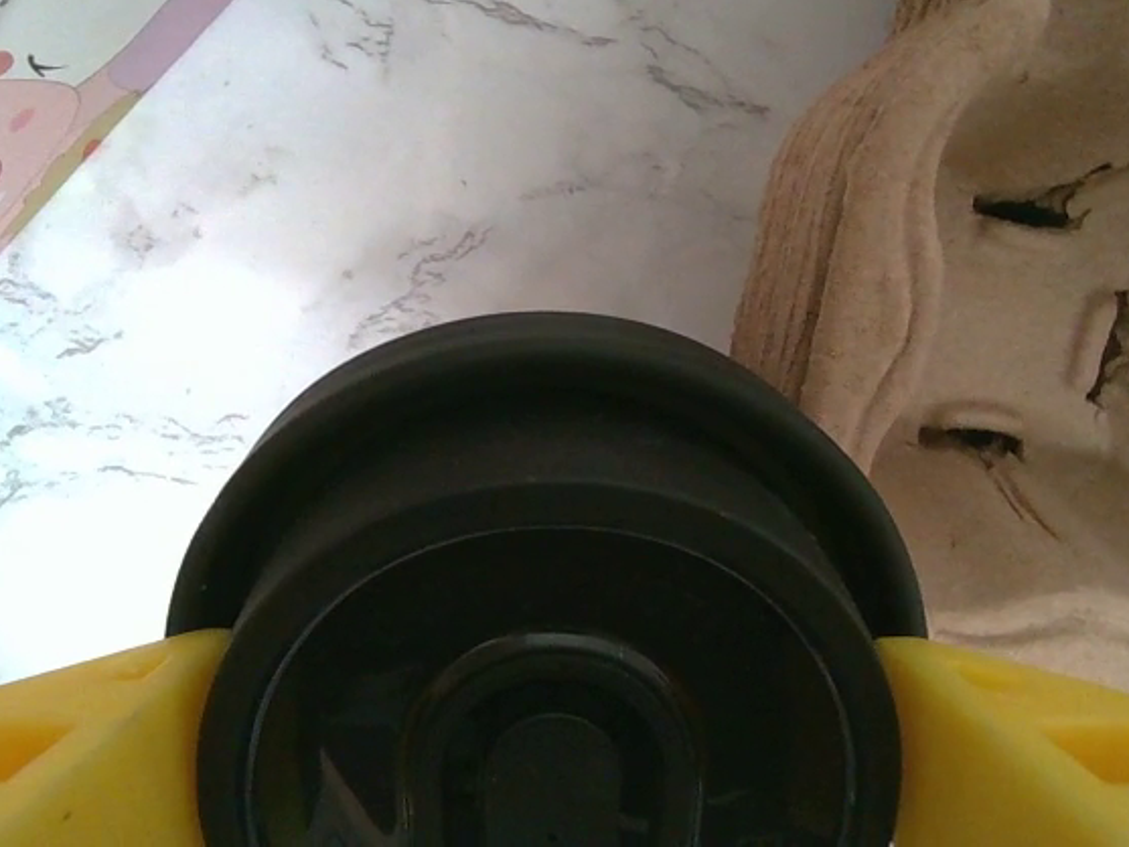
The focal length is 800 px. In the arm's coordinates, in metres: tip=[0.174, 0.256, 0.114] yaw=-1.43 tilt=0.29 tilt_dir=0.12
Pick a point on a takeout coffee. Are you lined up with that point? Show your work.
Takeout coffee: pixel (552, 546)
Spot straight below the gripper: (558, 670)
Offset right in the image ≈ 0.000 m
Offset up in the image ≈ 0.021 m
Image right, in the arm's axes = (cos(yaw), sin(yaw)) = (cos(-1.43), sin(-1.43)) = (0.140, -0.990)
Image up, in the arm's axes = (-sin(yaw), cos(yaw)) = (0.990, 0.140)
Move = offset right * image right + offset up * image up = 0.000 * (0.140, -0.990) + 0.021 * (0.990, 0.140) = (0.021, 0.003) m
New position = tip + move = (0.174, 0.256) + (0.021, 0.003) = (0.195, 0.259) m
Distance to move = sqrt(0.021^2 + 0.003^2) = 0.021 m
Lined up (within 0.02 m)? 0.021 >= 0.02, so no
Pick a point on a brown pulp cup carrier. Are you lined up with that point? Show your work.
Brown pulp cup carrier: pixel (1002, 280)
Spot straight below the gripper: (558, 670)
Offset right in the image ≈ 0.087 m
Offset up in the image ≈ 0.041 m
Image right, in the arm's axes = (cos(yaw), sin(yaw)) = (cos(-1.43), sin(-1.43)) = (0.140, -0.990)
Image up, in the arm's axes = (-sin(yaw), cos(yaw)) = (0.990, 0.140)
Move = offset right * image right + offset up * image up = 0.087 * (0.140, -0.990) + 0.041 * (0.990, 0.140) = (0.053, -0.080) m
New position = tip + move = (0.174, 0.256) + (0.053, -0.080) = (0.227, 0.176) m
Distance to move = sqrt(0.053^2 + (-0.080)^2) = 0.096 m
Lined up (within 0.02 m)? 0.096 >= 0.02, so no
